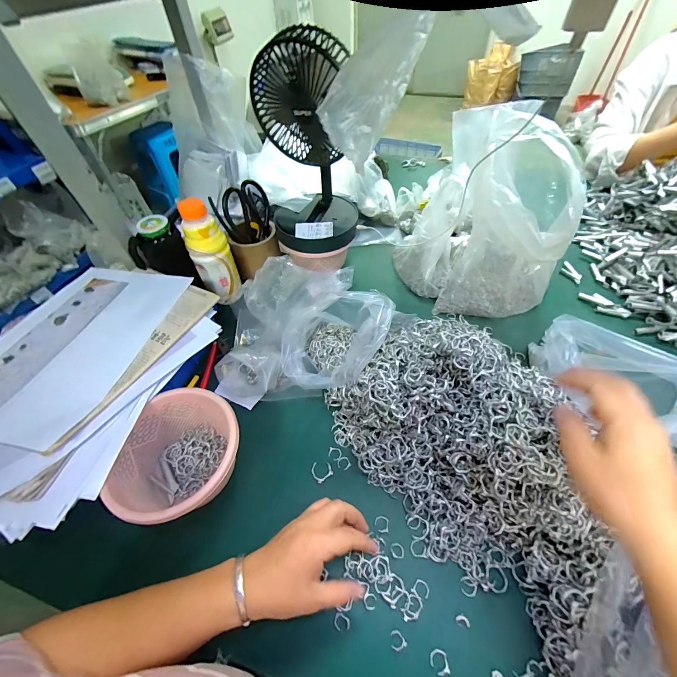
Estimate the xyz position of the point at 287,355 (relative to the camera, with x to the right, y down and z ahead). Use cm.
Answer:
(-7.2, 2.4, 43.6)

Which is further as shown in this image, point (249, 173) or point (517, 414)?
point (249, 173)

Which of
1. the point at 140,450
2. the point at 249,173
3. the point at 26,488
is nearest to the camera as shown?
the point at 26,488

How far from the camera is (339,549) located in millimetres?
295

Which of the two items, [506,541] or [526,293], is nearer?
[506,541]

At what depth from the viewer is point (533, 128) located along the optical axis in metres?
0.481

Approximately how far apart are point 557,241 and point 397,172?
612 millimetres

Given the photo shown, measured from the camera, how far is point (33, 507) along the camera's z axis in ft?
1.060

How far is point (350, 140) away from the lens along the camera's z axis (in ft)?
0.963

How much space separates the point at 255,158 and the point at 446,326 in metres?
0.557

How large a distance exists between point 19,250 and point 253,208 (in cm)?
230.2

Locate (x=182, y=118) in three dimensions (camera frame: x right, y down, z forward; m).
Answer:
(-0.308, -0.434, 0.609)

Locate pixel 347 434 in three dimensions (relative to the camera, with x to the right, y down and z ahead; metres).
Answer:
(0.013, 0.138, 0.444)

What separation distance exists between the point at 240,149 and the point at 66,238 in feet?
6.867

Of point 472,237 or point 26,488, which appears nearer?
point 26,488

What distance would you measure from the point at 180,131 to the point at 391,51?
545mm

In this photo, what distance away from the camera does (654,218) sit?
0.626 m

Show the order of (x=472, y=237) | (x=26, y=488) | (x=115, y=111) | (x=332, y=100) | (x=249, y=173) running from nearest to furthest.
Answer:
(x=332, y=100), (x=26, y=488), (x=472, y=237), (x=249, y=173), (x=115, y=111)

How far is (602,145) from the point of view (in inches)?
31.62

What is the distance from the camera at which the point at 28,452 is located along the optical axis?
0.351m

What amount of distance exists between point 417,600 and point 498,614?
0.084 meters

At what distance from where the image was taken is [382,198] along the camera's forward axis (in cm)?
73.7

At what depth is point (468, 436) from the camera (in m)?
0.349
